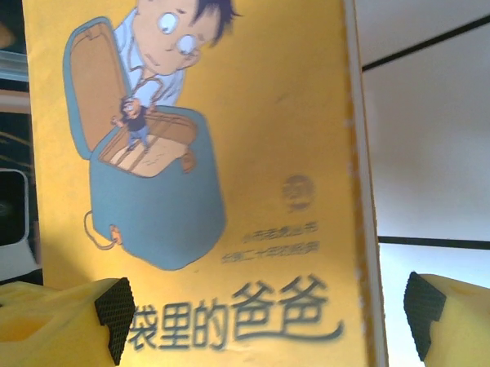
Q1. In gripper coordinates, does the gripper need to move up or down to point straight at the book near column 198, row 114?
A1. up

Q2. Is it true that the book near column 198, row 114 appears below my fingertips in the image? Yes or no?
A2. no

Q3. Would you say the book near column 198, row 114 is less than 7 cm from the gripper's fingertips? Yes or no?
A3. yes

